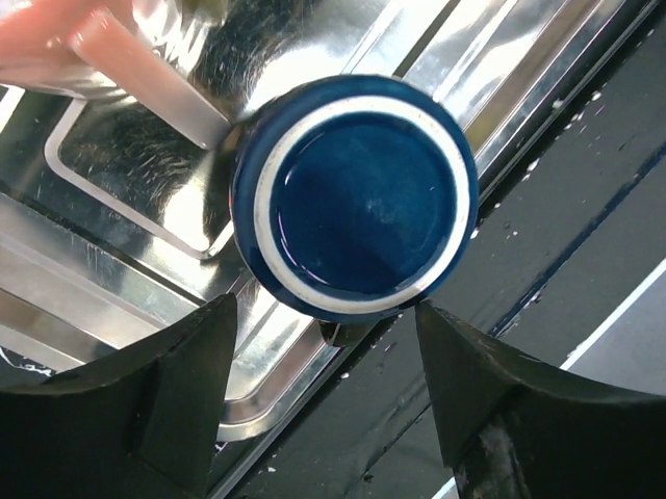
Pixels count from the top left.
What is the fingertip distance to the pink mug near [56, 42]?
Estimated at 110 mm.
Sideways distance, fingertips to the dark blue mug near [355, 189]?
It's 8 mm right.
how much further does the gripper need to advance to be level with the dark blue mug near [355, 189]
Still 12 mm.
